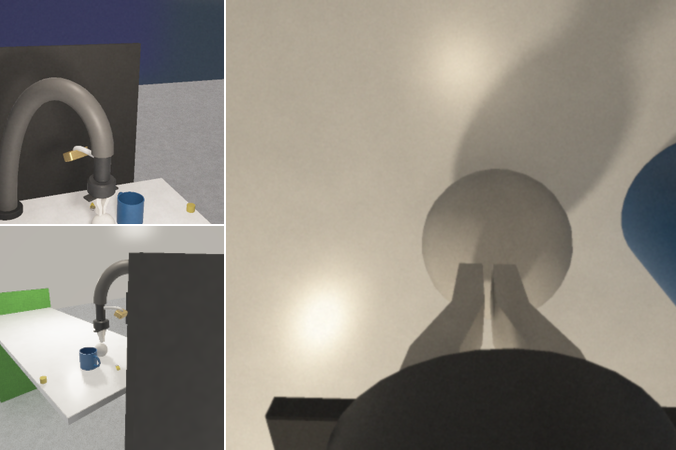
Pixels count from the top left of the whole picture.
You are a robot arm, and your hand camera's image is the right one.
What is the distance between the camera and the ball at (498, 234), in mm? I'd estimate 159 mm.
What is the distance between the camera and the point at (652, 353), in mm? I'd estimate 262 mm.
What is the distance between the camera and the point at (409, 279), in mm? I'd estimate 239 mm.
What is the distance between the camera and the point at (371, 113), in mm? I'd estimate 201 mm.
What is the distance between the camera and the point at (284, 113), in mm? I'd estimate 201 mm.
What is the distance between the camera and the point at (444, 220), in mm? I'd estimate 170 mm.
